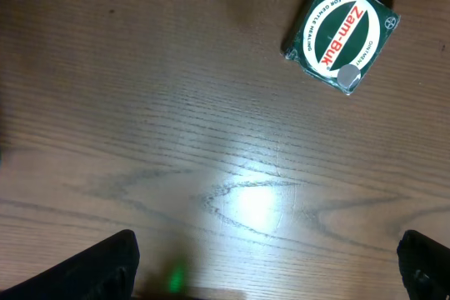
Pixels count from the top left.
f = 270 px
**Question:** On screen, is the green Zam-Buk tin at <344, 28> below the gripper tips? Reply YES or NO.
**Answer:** NO

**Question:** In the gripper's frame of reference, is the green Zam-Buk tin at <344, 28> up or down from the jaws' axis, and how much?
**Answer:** up 6.6 centimetres

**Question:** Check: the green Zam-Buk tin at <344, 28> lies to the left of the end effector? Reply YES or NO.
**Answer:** NO

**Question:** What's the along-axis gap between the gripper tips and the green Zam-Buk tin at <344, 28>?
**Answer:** 13.5 centimetres

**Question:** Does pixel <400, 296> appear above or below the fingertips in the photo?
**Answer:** below

